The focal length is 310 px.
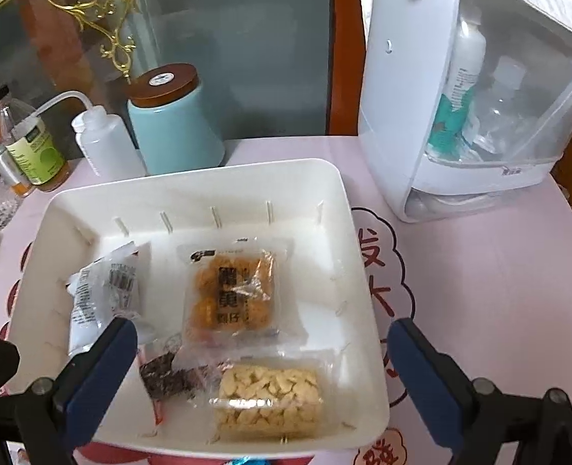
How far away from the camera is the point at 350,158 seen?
40.8cm

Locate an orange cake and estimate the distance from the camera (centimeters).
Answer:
(233,295), 26.0 centimeters

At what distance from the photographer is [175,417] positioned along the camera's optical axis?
0.23 m

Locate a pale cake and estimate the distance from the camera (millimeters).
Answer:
[271, 399], 217 millimeters

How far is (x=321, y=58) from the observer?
0.38 metres

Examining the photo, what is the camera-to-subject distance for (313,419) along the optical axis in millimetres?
211

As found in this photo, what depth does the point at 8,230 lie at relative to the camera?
356 millimetres

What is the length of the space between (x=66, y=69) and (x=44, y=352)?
1.302ft

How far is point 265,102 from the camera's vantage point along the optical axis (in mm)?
437

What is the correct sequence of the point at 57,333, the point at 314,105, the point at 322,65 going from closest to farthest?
the point at 57,333
the point at 322,65
the point at 314,105

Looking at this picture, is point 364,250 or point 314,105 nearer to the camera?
point 364,250

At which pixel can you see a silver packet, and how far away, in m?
(103, 297), 0.239 m

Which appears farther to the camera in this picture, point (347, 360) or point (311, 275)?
point (311, 275)

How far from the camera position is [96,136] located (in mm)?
307

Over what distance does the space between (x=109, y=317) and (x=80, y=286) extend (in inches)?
1.80

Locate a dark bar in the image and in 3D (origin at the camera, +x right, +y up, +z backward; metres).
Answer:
(170, 376), at (-0.099, -0.126, -0.236)

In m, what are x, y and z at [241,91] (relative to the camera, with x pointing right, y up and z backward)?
(-0.063, 0.207, -0.416)

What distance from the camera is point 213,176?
0.29 metres

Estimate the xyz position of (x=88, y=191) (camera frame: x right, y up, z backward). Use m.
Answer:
(-0.209, 0.044, -0.279)

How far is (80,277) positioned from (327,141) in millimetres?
361

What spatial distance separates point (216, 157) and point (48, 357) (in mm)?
311

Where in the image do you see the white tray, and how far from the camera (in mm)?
(342, 205), 264 mm
